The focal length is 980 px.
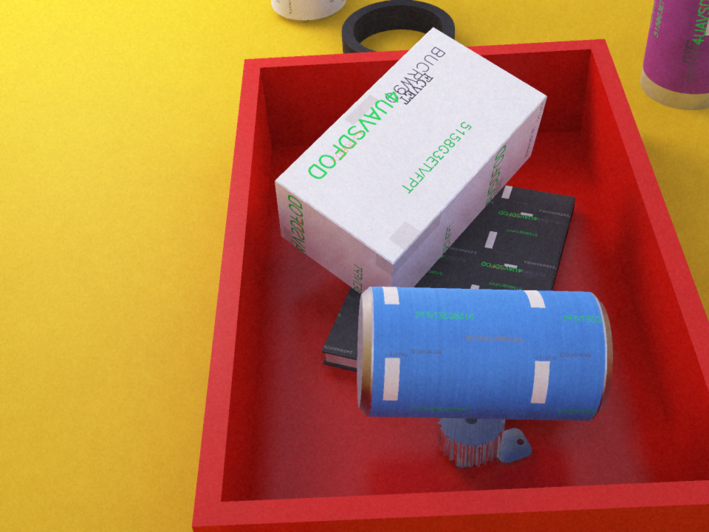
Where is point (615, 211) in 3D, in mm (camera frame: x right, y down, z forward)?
(173, -36, 651)

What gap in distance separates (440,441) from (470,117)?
0.198 m

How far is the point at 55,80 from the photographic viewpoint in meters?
0.842

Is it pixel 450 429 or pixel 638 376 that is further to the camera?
pixel 638 376

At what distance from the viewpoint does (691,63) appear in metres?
0.736

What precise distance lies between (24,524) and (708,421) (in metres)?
0.363

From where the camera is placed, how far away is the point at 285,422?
570 millimetres

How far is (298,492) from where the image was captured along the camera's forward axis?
0.536m

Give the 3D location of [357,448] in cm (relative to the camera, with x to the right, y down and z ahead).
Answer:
(0.1, 10.3, 55.5)

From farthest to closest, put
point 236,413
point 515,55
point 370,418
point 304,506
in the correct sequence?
point 515,55 > point 370,418 > point 236,413 > point 304,506

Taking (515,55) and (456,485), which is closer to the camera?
(456,485)

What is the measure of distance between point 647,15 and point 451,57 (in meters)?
0.322

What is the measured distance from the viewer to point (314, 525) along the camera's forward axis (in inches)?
17.49

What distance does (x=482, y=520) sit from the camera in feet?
1.456

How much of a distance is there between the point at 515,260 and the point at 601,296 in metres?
0.059

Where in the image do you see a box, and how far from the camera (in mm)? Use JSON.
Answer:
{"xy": [409, 165], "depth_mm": 584}

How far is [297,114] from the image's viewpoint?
2.408 ft

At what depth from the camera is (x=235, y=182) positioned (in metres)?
0.614
